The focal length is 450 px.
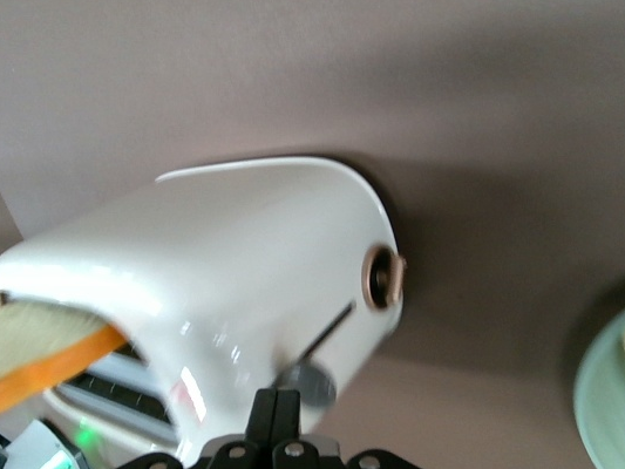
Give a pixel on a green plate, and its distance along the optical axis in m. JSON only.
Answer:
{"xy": [622, 416], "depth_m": 0.248}

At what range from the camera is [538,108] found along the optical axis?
21.7 centimetres

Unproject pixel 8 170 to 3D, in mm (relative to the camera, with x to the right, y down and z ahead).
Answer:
(-375, -79, 553)

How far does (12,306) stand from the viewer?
0.260 metres

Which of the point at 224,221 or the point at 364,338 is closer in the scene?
the point at 224,221

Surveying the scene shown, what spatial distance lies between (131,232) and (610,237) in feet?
0.770

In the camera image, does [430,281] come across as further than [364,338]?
Yes

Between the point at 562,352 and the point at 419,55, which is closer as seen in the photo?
the point at 419,55

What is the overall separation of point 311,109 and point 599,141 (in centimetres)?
15.8

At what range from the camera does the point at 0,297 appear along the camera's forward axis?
269mm

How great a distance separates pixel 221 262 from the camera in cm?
18.9

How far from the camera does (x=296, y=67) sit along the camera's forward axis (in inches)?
11.02

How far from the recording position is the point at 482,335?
0.286 meters

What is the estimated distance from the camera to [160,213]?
239 mm

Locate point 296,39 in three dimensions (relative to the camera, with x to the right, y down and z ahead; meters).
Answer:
(-0.010, -0.117, 0.272)

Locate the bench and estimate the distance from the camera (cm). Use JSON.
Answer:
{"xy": [317, 59], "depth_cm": 27.0}

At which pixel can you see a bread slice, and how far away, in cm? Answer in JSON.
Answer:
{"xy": [18, 358], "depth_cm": 19.9}

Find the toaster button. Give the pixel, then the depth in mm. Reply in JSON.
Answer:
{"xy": [310, 380], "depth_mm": 176}

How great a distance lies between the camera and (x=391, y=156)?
269mm

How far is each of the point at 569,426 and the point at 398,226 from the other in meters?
0.165
